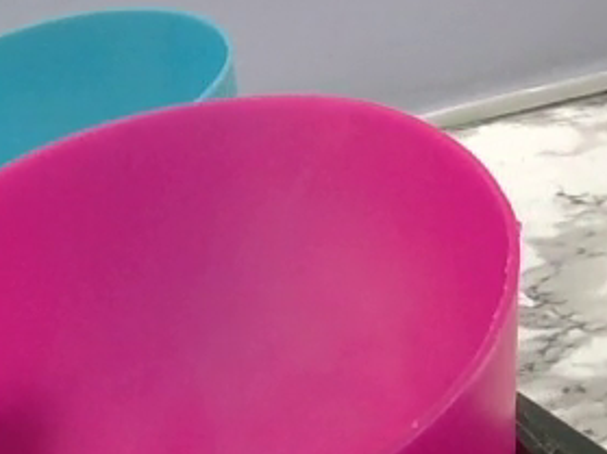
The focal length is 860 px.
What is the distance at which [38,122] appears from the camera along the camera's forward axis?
0.783ft

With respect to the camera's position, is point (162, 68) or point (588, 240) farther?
point (588, 240)

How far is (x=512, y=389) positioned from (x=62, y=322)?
0.073 meters

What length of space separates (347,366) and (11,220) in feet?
0.196

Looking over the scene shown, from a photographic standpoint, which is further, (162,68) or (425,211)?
(162,68)

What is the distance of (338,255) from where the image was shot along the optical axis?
0.453ft

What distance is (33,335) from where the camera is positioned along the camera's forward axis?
0.427ft

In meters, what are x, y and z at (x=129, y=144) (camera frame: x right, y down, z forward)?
(-0.027, -0.013, 0.134)

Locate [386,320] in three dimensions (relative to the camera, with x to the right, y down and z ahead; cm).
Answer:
(1.3, 1.5, 13.8)

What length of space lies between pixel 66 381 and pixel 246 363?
31mm

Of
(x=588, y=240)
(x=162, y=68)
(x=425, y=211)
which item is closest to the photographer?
(x=425, y=211)

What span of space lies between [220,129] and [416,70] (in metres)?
0.391

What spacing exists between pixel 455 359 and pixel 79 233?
0.061m

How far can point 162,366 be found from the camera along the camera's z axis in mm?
146

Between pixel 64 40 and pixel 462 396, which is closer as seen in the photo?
pixel 462 396

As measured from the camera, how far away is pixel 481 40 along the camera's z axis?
511 mm

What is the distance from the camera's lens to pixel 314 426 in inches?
5.96

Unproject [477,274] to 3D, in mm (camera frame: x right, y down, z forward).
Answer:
(23, 7, 116)

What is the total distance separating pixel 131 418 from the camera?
145 mm

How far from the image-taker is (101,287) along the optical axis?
13.7cm

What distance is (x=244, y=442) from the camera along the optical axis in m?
0.153

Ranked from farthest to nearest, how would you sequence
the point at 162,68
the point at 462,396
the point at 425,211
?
the point at 162,68, the point at 425,211, the point at 462,396

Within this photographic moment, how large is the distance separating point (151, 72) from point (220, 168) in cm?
10.9
